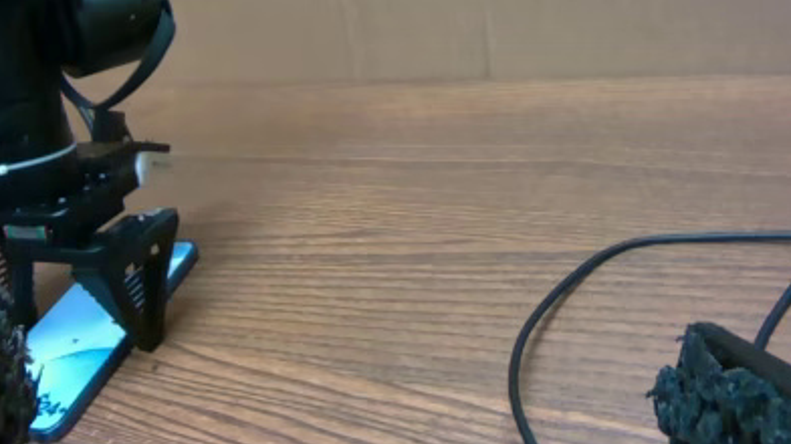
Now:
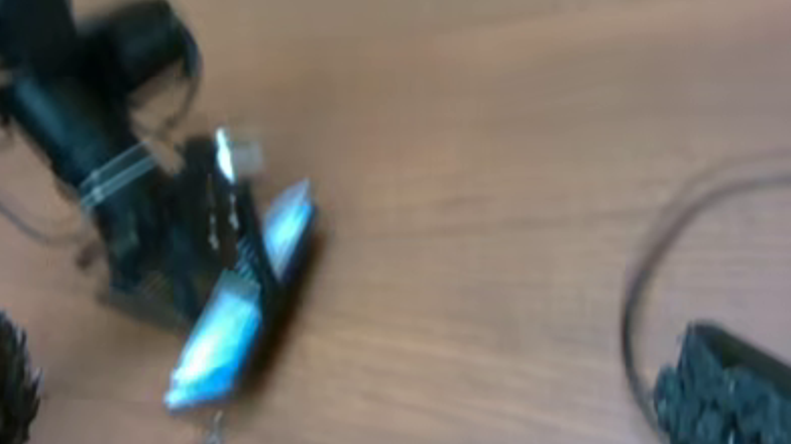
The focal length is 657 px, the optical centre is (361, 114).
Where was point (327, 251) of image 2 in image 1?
[208, 274]
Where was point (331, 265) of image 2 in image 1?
[209, 284]
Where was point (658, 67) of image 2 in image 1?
[577, 134]
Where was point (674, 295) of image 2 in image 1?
[574, 336]
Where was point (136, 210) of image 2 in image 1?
moved
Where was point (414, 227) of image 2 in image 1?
[307, 254]
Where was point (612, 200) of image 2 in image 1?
[518, 244]
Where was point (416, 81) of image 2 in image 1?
[336, 127]
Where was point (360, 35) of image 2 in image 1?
[288, 84]
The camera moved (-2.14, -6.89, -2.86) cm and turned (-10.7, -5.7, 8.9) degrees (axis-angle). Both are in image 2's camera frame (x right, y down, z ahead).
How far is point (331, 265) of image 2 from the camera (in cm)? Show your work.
Match in image 1: (209, 284)
Lens distortion: small
With the camera's turn undone = (209, 284) rotated by (10.7, 5.7, -8.9) degrees = (298, 172)
Shift in y = 172 - 265 = -93 px
Pixels from centre = 172 - 114 = 58 px
Depth = (focal length * move down - pixels from centre * move ahead) / shift = (657 * (-6.89) - 58 * (-2.86)) / (-93) = (-4526.73 - (-165.88)) / (-93) = -4360.85 / (-93) = 46.9 cm
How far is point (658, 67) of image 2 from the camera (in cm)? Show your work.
Match in image 1: (577, 134)
Lens distortion: small
With the camera's turn undone = (577, 134) rotated by (10.7, 5.7, -8.9) degrees = (647, -32)
Shift in y = -32 - 67 = -99 px
Pixels from centre = -32 - 114 = -146 px
Depth = (focal length * move down - pixels from centre * move ahead) / shift = (657 * (-6.89) - (-146) * (-2.86)) / (-99) = (-4526.73 - 417.56) / (-99) = -4944.29 / (-99) = 49.9 cm
